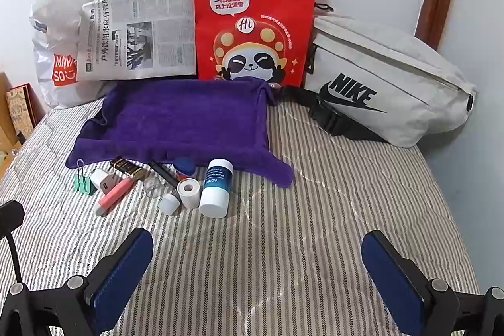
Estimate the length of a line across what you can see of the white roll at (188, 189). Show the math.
Real size ≈ 4.0 cm
Endpoints: (188, 178), (188, 209)
Size in pixels = 209 - 178 = 31 px
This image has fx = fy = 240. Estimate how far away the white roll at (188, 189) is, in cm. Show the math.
Depth = focal length · real size / size in pixels = 240 · 4.0 / 31 = 31.0 cm
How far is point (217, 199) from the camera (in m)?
0.289
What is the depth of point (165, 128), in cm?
41.9
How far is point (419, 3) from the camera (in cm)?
43.0
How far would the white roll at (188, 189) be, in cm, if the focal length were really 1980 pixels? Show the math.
Depth = focal length · real size / size in pixels = 1980 · 4.0 / 31 = 255.5 cm
